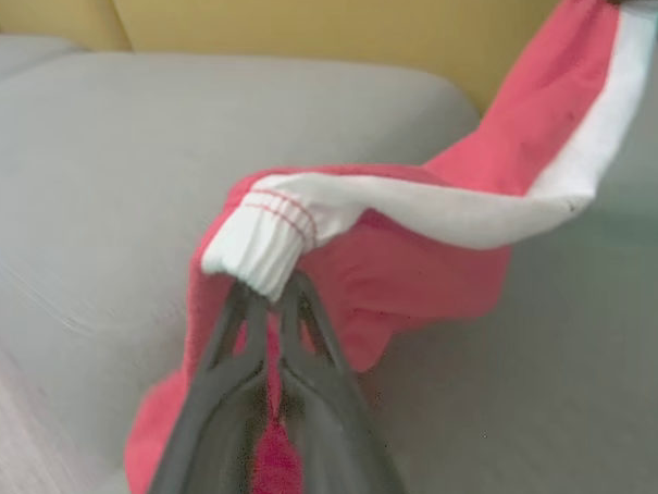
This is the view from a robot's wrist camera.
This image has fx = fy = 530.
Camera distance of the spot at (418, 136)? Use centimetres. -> Roughly 59.8 centimetres from the viewpoint.
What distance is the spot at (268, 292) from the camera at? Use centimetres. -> Depth: 9.5 centimetres.
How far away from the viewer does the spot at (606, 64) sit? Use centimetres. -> About 24.5 centimetres.
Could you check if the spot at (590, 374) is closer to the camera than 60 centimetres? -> Yes
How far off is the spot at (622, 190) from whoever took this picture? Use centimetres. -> Estimated at 35.2 centimetres.
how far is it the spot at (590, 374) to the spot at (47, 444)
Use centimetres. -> My estimate is 75.8 centimetres.
